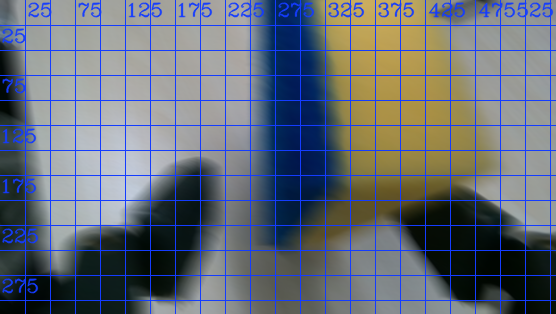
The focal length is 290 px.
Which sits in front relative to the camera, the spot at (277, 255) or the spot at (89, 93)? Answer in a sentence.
Looking at the spot at (277, 255) and the spot at (89, 93), what sits nearer the lens is the spot at (277, 255).

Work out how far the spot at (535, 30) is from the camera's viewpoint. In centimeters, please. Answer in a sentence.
The range from the camera to the spot at (535, 30) is 20 cm.

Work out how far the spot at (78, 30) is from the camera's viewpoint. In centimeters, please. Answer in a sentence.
Looking through the camera, the spot at (78, 30) is about 19 cm away.

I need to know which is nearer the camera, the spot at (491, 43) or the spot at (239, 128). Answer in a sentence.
Depth-wise, of the spot at (491, 43) and the spot at (239, 128), the nearer is the spot at (239, 128).

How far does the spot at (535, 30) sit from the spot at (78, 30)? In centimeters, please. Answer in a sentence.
The distance separating the spot at (78, 30) and the spot at (535, 30) is roughly 32 cm.

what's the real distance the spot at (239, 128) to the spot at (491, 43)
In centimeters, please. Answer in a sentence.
The actual distance between the spot at (239, 128) and the spot at (491, 43) is close to 18 cm.

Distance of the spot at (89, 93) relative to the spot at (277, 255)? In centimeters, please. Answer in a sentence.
The straight-line distance between the spot at (277, 255) and the spot at (89, 93) is 15 cm.

